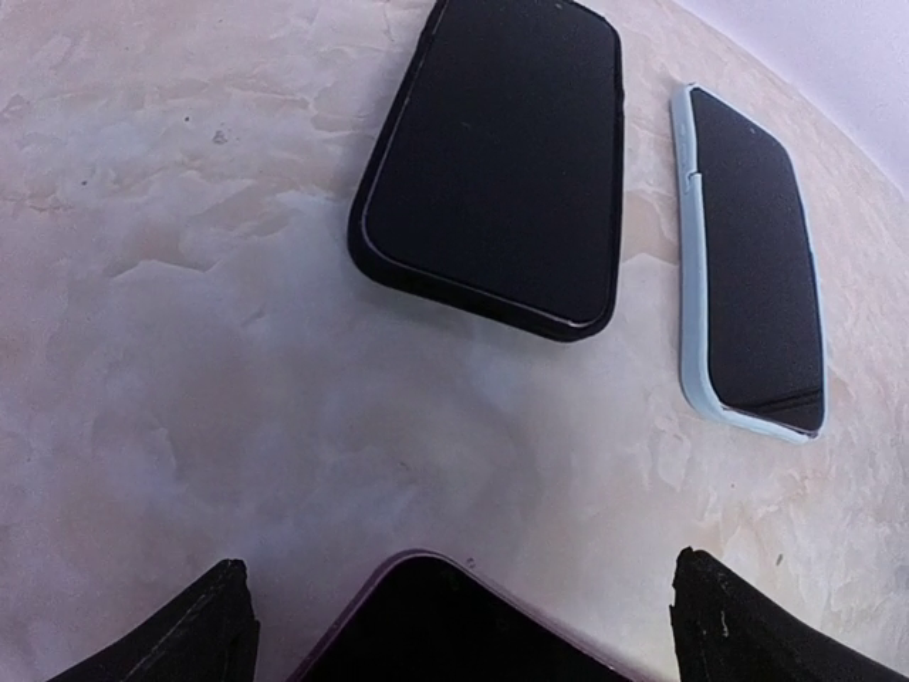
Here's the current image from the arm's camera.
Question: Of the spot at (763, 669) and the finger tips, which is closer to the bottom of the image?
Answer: The spot at (763, 669) is nearer the bottom of the image than the finger tips.

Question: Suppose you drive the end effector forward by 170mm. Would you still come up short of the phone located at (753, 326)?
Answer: nope

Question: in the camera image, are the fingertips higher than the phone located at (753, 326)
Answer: Nope.

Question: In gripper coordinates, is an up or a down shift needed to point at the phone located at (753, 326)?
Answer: It's up in the gripper's frame.

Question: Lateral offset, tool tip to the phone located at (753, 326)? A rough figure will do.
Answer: Roughly 4in right.

